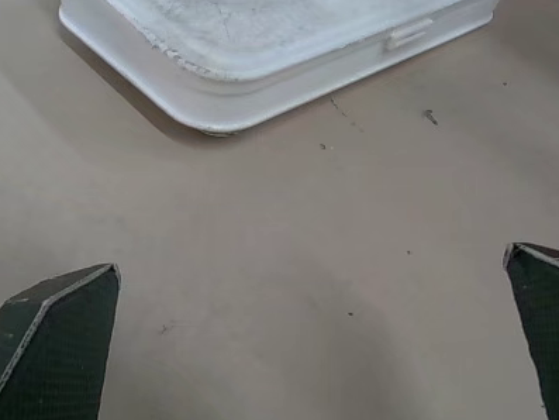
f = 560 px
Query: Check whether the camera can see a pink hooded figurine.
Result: no
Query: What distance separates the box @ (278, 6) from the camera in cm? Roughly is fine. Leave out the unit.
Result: 19
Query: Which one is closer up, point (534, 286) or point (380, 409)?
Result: point (534, 286)
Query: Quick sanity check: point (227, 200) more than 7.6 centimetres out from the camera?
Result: yes
